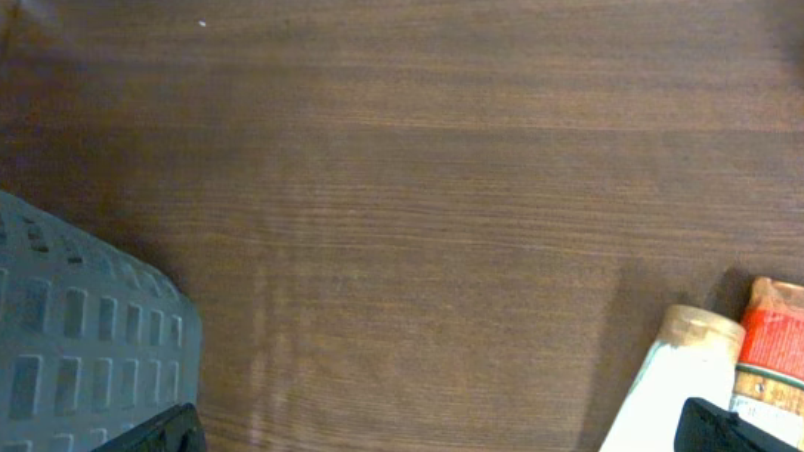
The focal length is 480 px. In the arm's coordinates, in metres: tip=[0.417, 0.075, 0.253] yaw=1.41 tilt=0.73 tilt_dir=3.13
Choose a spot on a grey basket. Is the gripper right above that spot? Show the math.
Grey basket: pixel (84, 325)
Spot straight below the gripper: (486, 401)
Gap right in the picture ≈ -0.204 m
Gap up in the picture ≈ 0.036 m
Picture right, in the arm's axes = (cos(yaw), sin(yaw)) = (cos(1.41), sin(1.41)) = (0.160, 0.987)
Picture up, in the arm's axes = (-sin(yaw), cos(yaw)) = (-0.987, 0.160)
Move = gap right × picture right + gap up × picture up = -0.204 × (0.160, 0.987) + 0.036 × (-0.987, 0.160) = (-0.068, -0.196) m
New position = tip + move = (0.417, 0.075) + (-0.068, -0.196) = (0.349, -0.121) m
Distance to move = √((-0.068)² + (-0.196)²) = 0.207 m
Lined up (within 0.02 m)? 0.207 ≥ 0.02, so no
